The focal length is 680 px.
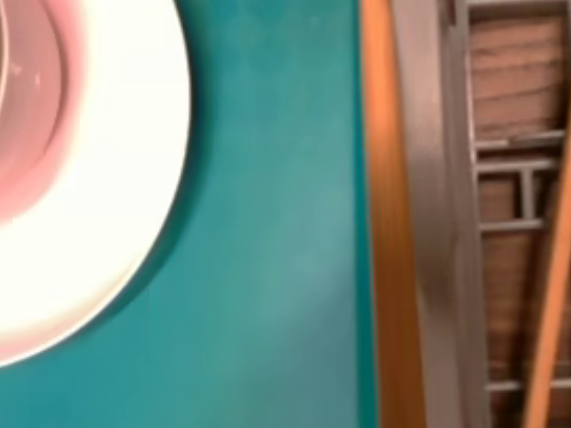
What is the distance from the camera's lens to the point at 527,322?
219 mm

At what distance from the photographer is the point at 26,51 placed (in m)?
0.222

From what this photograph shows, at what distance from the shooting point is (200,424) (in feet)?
0.824

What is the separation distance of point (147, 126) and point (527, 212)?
0.132m

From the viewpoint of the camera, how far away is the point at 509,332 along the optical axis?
0.221 meters

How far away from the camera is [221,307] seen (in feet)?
0.816

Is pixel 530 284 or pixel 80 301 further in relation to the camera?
pixel 80 301

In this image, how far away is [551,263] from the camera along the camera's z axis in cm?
20.4

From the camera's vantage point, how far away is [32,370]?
0.875 ft

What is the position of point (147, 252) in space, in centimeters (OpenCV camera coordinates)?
(-4.6, 1.4, 24.7)

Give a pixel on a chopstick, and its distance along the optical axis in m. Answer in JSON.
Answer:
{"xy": [561, 217], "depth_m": 0.200}

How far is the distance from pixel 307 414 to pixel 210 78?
123mm

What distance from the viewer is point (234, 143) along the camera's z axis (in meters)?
0.247

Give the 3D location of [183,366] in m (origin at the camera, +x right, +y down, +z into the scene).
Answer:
(-0.035, 0.055, 0.253)

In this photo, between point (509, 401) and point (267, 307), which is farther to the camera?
point (267, 307)

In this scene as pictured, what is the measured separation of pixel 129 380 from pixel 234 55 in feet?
0.402

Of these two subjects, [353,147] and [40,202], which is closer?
[353,147]
